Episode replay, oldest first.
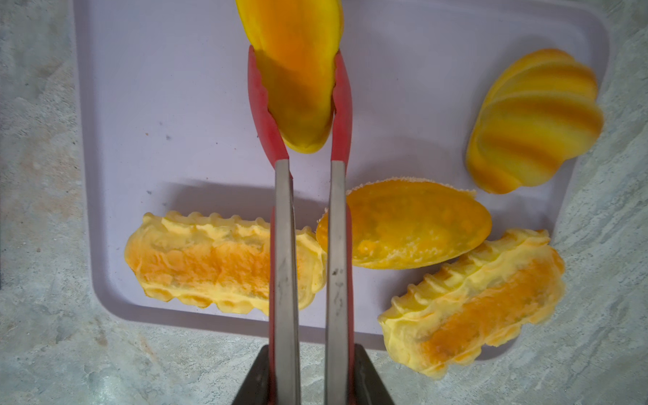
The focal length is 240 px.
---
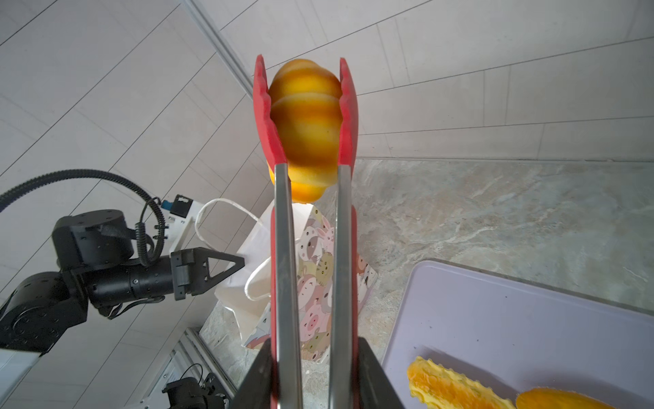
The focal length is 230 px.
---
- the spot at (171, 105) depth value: 0.644 m
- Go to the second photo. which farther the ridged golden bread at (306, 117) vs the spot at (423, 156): The spot at (423, 156)
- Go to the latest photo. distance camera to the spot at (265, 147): 0.112 m
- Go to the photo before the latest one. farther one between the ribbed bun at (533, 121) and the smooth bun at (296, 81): The ribbed bun
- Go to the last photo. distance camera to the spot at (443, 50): 0.427 m
